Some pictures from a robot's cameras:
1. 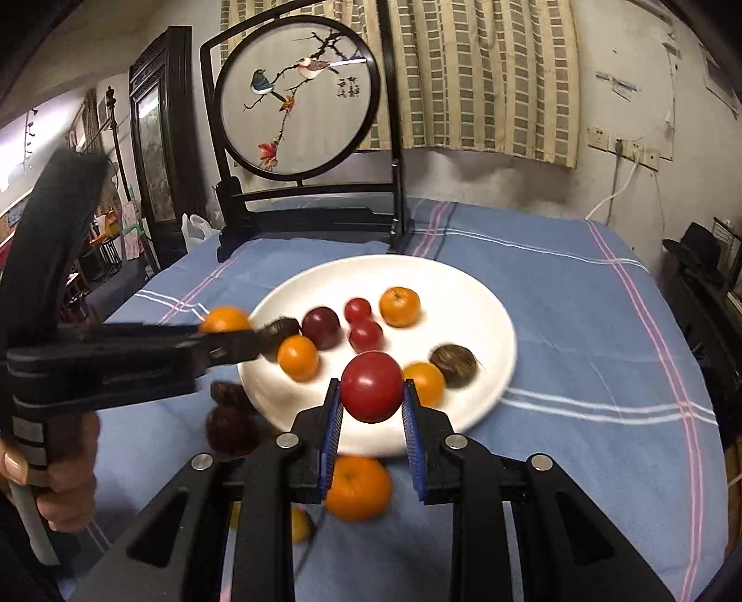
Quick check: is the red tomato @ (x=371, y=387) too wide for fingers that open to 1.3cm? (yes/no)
yes
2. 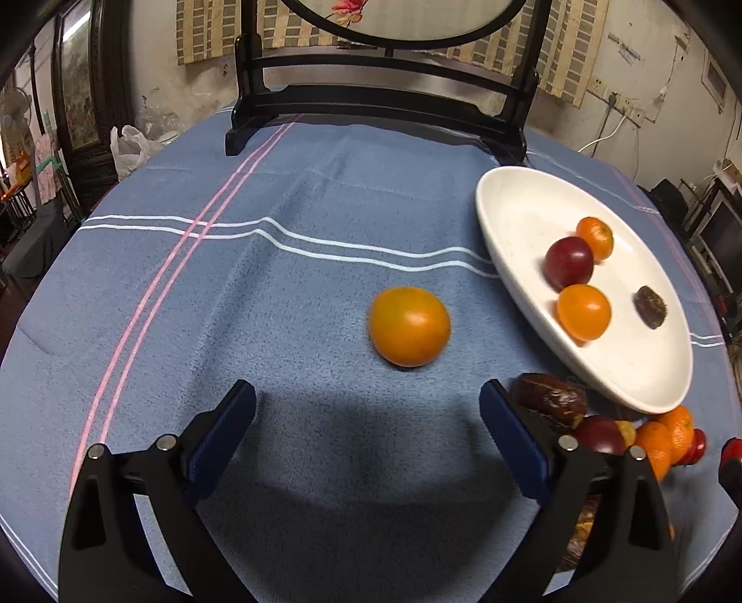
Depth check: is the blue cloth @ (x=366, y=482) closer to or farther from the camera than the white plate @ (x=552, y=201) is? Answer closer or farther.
closer
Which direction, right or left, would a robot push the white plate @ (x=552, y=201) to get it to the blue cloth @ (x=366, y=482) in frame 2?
left
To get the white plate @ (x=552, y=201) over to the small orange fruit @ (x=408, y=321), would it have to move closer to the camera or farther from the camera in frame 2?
closer
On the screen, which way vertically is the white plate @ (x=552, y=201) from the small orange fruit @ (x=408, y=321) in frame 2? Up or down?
up
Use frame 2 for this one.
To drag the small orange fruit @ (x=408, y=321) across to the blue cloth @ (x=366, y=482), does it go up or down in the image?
down
